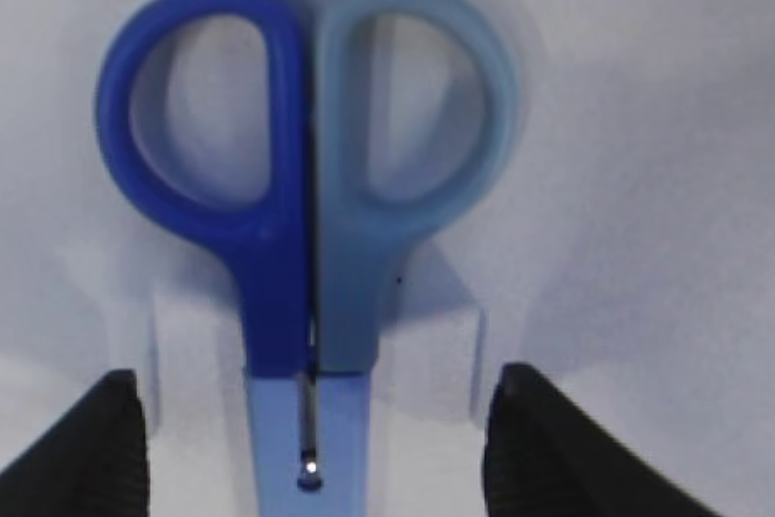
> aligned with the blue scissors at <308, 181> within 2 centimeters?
No.
